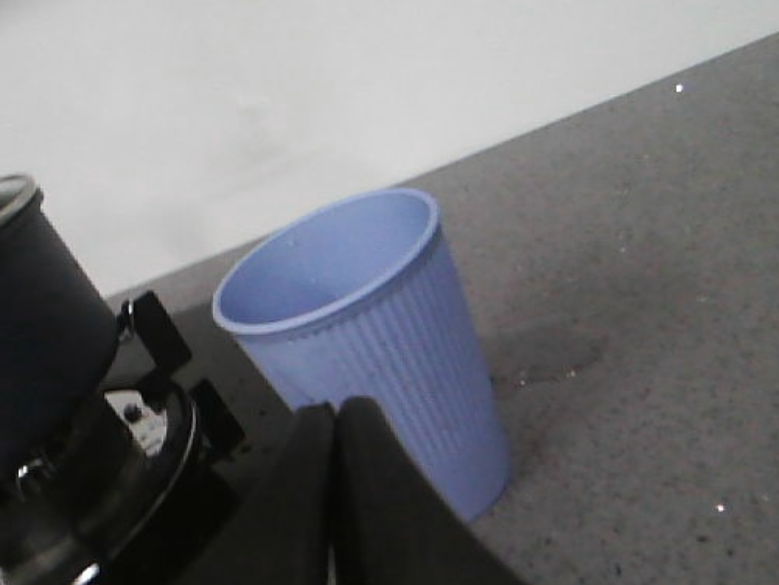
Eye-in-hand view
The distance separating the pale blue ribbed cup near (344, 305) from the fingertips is 4 inches.
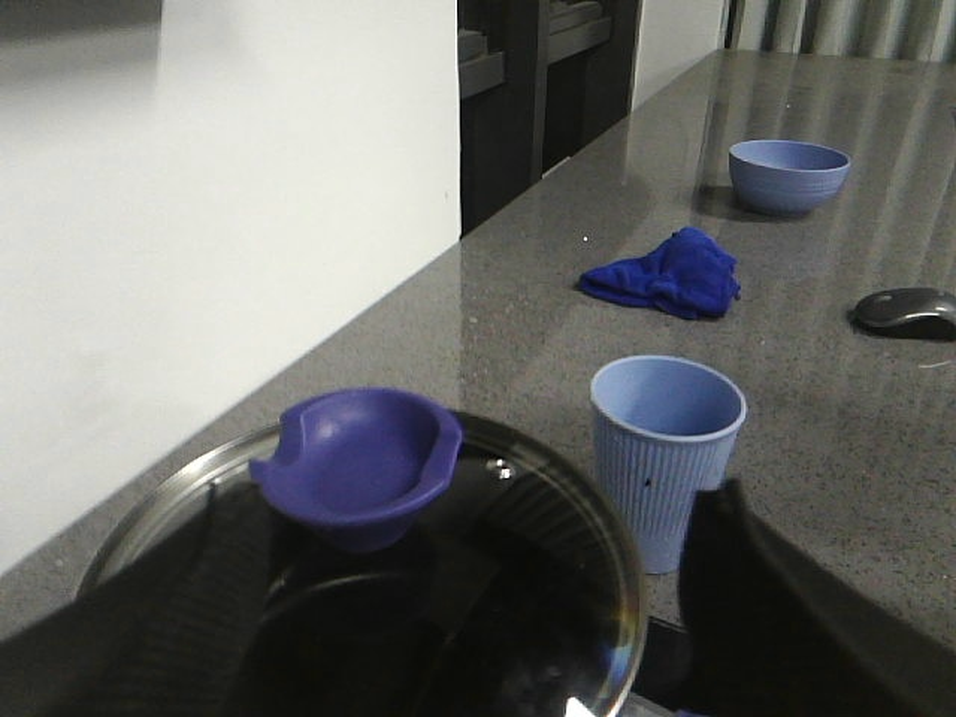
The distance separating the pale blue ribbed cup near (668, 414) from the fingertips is 13 inches.
